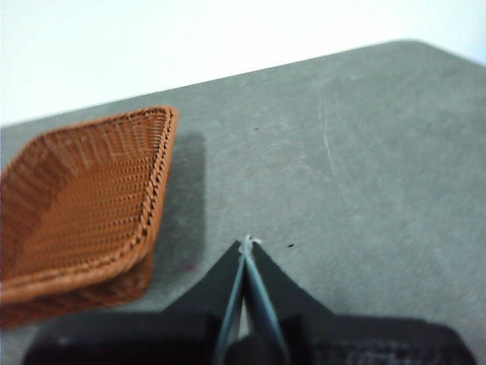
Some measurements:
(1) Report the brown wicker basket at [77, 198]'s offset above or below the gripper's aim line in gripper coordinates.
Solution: down by 3.6 in
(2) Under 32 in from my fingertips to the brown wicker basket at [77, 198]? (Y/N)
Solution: Y
